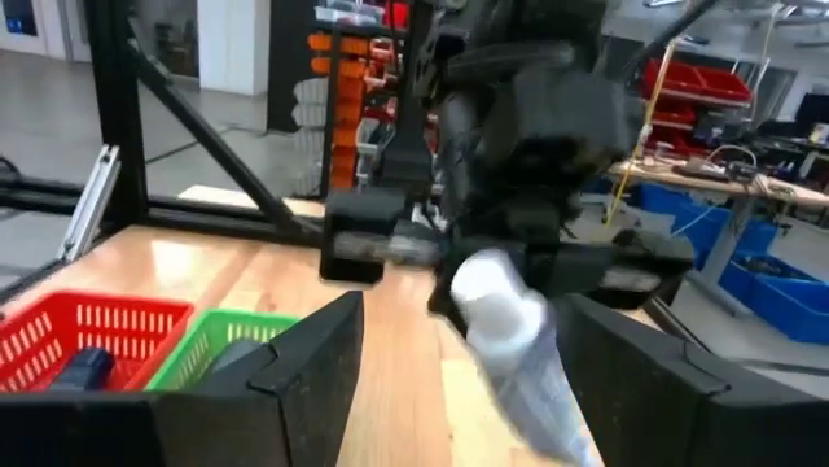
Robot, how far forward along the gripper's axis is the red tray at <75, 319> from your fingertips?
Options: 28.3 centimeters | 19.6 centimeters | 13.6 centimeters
19.6 centimeters
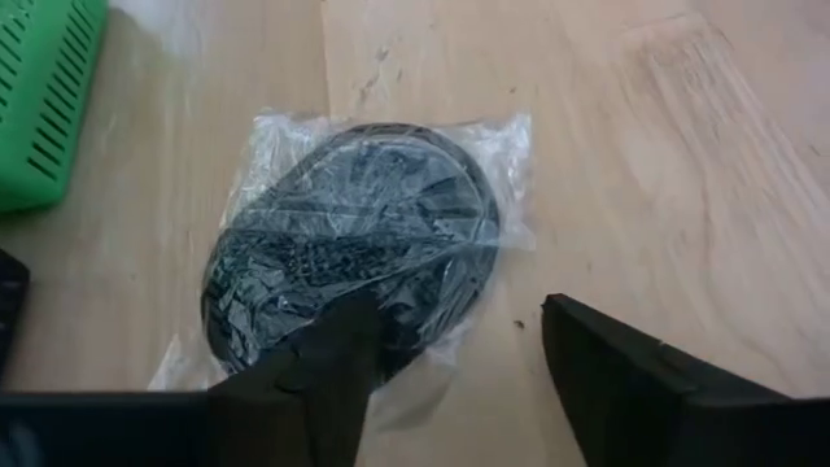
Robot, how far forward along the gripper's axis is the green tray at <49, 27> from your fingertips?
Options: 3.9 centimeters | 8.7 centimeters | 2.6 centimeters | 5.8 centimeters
8.7 centimeters
